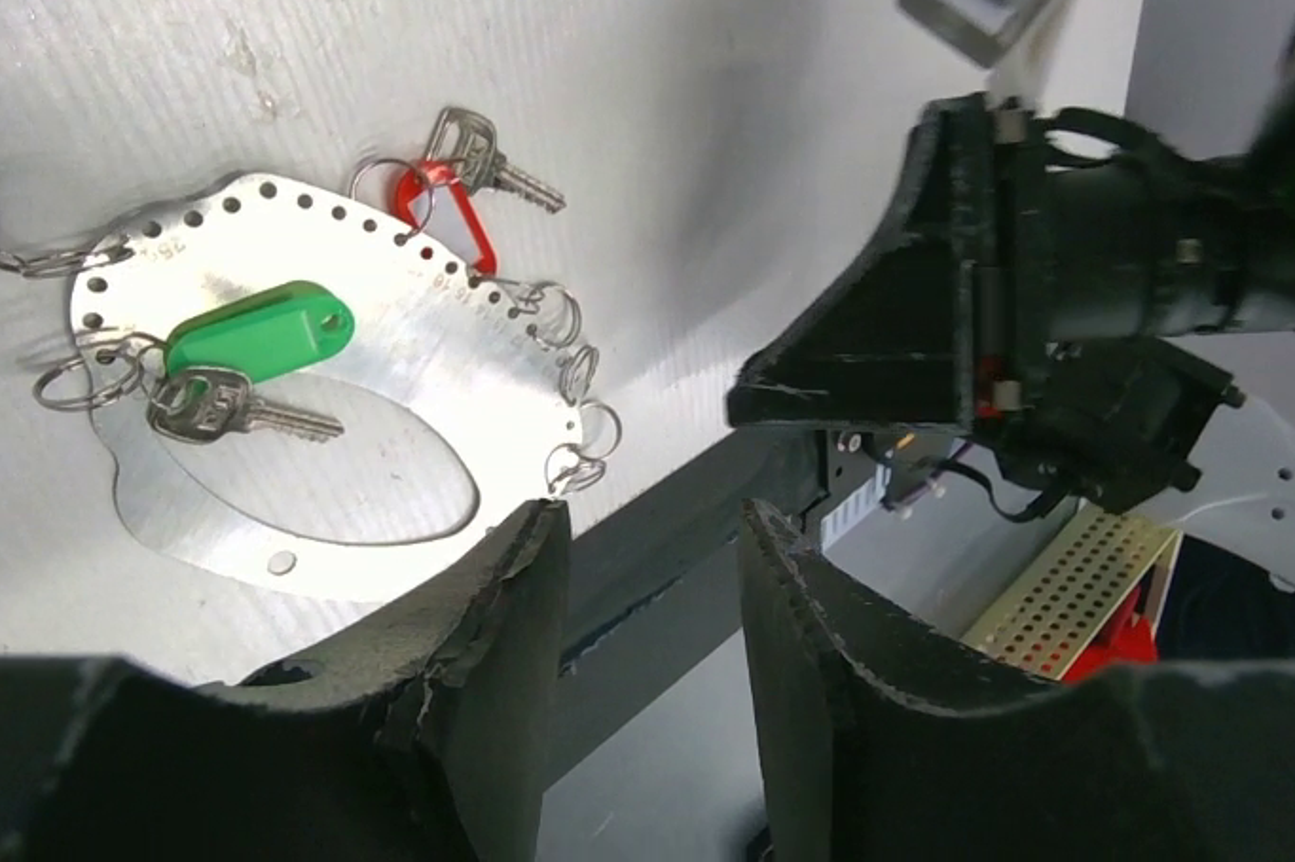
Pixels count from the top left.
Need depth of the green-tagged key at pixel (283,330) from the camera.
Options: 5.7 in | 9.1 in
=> 9.1 in
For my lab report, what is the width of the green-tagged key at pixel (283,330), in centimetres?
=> 2.3 cm
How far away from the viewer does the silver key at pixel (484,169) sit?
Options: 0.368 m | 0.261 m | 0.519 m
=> 0.261 m
